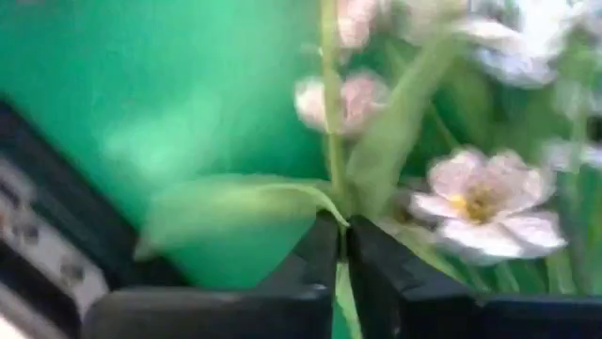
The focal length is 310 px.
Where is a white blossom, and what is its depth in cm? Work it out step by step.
Position in the image: (485, 196)
Endpoints: (420, 215), (549, 196)
Span in the image = √((549 - 420)² + (215 - 196)²) = 130 px
Physical span ≈ 4.6 cm
Distance from the camera = focal length · physical span / span in the image = 310 · 4.6 / 130 = 11.0 cm
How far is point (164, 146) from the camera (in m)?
0.128
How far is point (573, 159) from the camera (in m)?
0.109
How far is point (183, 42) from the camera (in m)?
0.112
